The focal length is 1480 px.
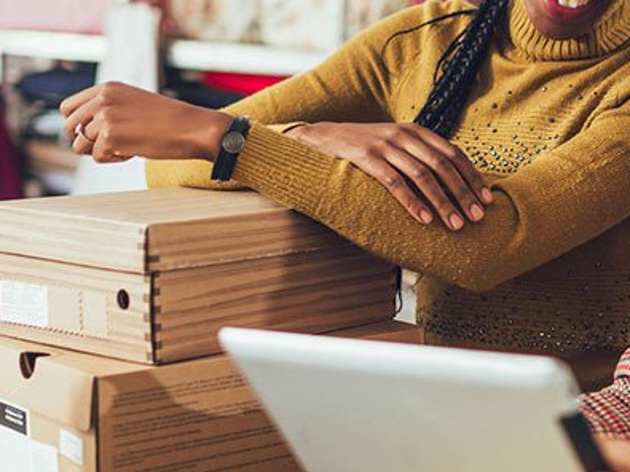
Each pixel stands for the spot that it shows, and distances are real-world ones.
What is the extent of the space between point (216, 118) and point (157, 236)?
271 mm

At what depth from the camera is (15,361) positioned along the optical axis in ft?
4.27

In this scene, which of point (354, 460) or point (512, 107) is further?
point (512, 107)

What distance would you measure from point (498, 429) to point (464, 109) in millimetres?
882

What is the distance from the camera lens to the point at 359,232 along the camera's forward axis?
1339 millimetres

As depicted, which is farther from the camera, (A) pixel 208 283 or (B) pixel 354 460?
(A) pixel 208 283

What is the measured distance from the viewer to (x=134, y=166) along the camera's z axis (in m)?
3.93

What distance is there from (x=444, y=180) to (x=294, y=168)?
142 mm

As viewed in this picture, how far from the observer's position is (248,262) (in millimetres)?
1288

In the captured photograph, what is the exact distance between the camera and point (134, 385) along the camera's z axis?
3.95ft

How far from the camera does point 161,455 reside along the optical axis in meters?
1.22

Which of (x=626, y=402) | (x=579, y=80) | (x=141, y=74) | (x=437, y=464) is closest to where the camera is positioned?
(x=437, y=464)

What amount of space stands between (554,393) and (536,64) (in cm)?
90

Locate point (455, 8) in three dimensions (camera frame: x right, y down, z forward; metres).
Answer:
(0.16, -0.27, 1.74)

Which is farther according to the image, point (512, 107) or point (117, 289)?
point (512, 107)

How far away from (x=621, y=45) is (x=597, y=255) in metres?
0.23

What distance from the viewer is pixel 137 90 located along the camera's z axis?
1.53 meters

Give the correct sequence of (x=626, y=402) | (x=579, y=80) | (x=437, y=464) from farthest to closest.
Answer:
(x=579, y=80) > (x=626, y=402) > (x=437, y=464)

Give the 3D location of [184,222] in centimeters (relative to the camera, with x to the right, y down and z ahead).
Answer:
(-11, -1, 124)

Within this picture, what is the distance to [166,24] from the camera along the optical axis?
4490 millimetres

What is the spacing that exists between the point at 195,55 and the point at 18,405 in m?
3.11

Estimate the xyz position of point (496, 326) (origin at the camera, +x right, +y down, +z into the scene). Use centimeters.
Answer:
(19, 10, 155)

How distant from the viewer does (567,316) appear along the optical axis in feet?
5.03
